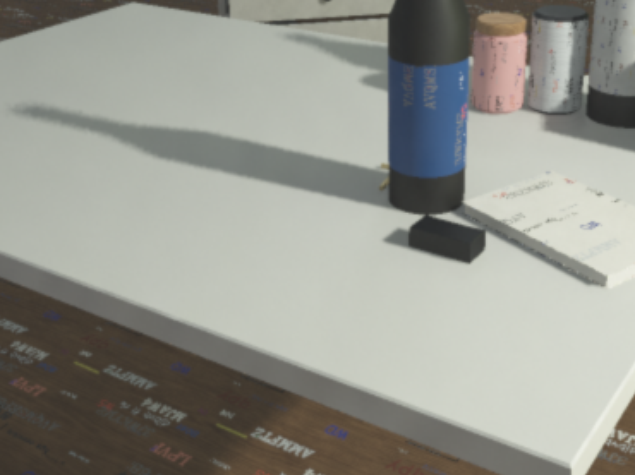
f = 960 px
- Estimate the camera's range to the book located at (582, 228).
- 0.86 meters
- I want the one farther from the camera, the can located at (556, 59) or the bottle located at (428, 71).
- the can
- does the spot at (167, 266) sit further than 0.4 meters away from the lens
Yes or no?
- yes
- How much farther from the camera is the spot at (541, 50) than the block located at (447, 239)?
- 0.29 meters
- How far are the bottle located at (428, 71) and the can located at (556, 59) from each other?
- 0.33 meters
